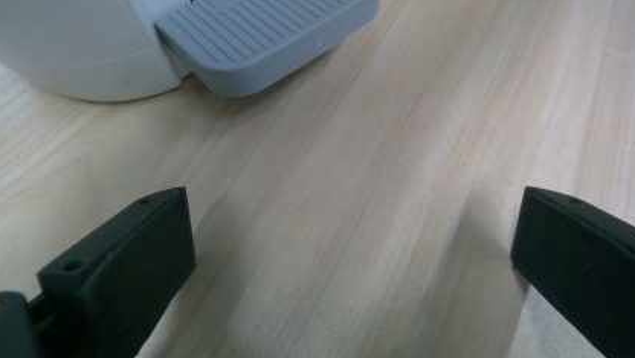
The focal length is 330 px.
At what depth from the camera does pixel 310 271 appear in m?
0.096

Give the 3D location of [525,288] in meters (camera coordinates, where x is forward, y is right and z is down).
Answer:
(0.093, 0.059, 0.031)

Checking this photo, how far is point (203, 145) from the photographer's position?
0.116 m

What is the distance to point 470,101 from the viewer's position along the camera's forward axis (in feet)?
0.407

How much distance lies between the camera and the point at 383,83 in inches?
5.05

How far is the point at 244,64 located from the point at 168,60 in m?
0.038

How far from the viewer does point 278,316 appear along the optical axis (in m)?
0.091

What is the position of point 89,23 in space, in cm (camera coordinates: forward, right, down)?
(9.2, -6.3, -4.3)

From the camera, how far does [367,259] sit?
0.097m

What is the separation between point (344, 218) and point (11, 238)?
0.335 ft

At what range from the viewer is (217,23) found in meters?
0.098

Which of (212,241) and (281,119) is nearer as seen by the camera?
(212,241)

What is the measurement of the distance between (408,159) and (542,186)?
0.044 metres

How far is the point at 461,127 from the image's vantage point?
119mm

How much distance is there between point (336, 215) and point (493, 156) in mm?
59

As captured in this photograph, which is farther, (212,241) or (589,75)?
(589,75)

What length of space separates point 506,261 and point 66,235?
0.437 feet

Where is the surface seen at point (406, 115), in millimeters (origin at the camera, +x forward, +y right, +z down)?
(121, 33, -23)

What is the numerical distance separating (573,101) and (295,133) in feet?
0.347

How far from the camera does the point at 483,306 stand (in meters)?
0.091

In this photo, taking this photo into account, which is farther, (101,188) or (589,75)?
(589,75)
